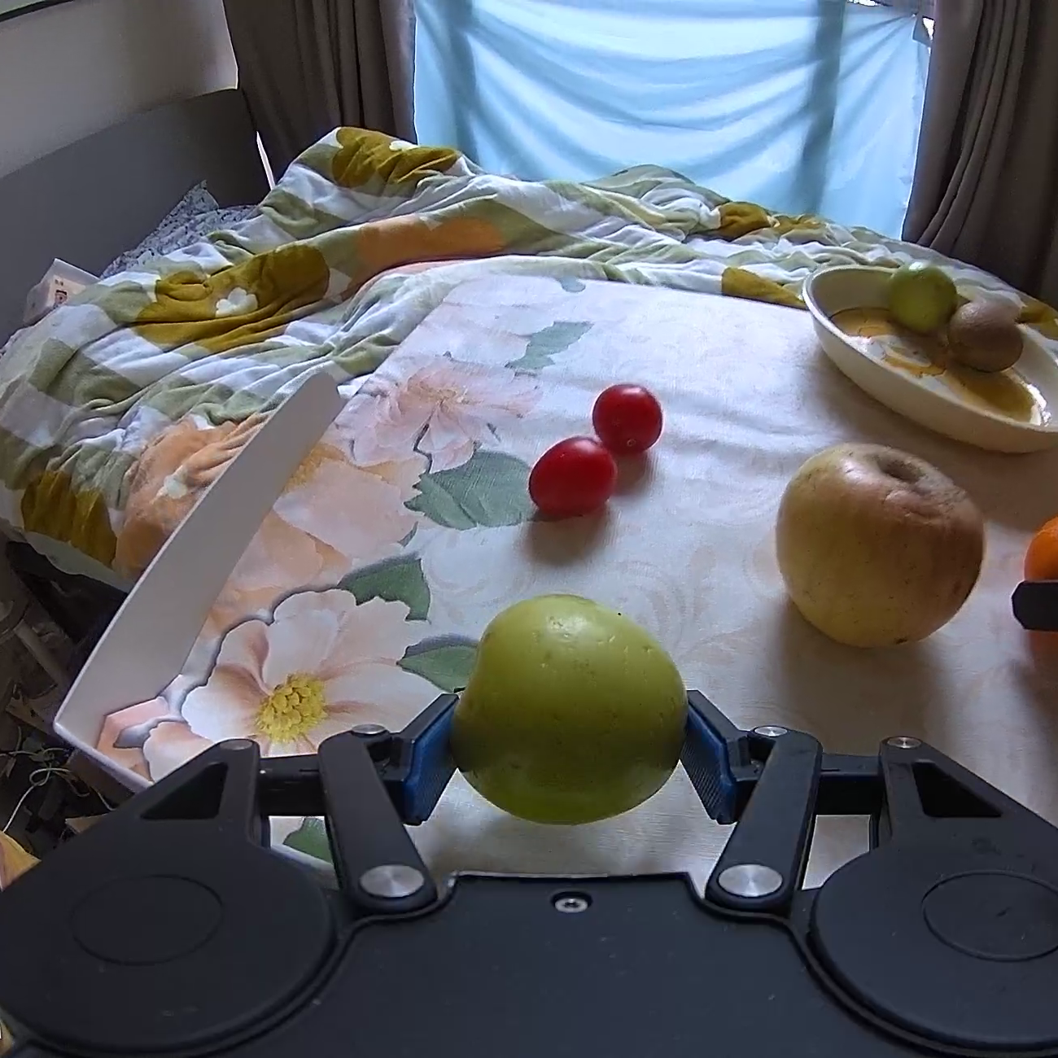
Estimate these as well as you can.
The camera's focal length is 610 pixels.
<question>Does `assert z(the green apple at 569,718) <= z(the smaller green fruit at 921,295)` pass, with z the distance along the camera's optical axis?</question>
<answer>yes</answer>
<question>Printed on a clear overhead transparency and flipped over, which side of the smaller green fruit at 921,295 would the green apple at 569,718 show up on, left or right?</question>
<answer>right</answer>
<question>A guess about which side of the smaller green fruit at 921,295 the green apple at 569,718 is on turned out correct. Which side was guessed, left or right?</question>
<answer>left</answer>
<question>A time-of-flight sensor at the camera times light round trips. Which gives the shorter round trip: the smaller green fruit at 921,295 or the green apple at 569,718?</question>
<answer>the green apple</answer>
